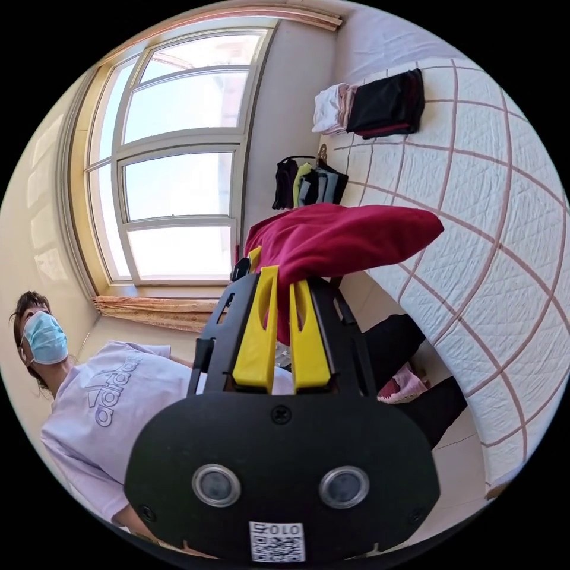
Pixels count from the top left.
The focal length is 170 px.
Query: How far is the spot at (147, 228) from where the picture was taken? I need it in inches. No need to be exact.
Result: 46
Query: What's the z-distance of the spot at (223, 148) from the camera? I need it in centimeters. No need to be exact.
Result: 94
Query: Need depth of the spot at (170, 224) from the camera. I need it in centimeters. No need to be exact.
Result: 122
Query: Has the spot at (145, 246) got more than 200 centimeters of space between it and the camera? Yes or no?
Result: No.
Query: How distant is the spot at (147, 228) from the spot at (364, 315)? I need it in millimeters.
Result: 2191
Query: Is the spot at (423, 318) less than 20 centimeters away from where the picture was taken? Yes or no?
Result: No.
